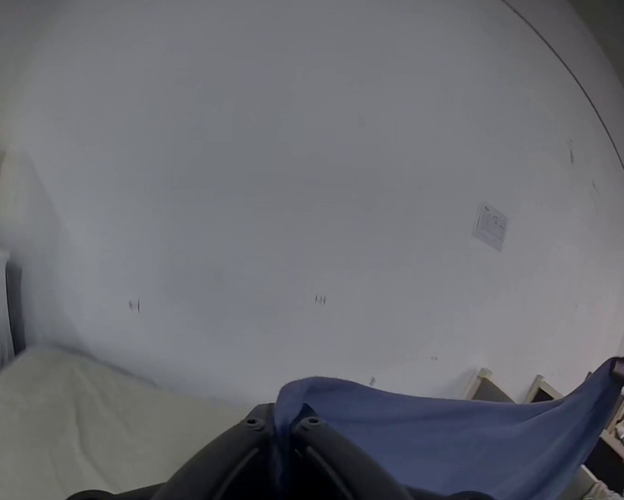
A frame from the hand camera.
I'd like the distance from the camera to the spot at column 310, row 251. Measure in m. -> Approximately 0.887m
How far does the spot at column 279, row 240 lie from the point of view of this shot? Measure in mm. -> Approximately 864mm
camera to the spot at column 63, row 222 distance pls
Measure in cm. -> Approximately 70.2cm
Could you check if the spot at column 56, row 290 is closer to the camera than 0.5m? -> No
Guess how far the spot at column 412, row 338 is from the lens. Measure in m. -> Approximately 1.004m
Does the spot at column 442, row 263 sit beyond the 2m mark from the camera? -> No
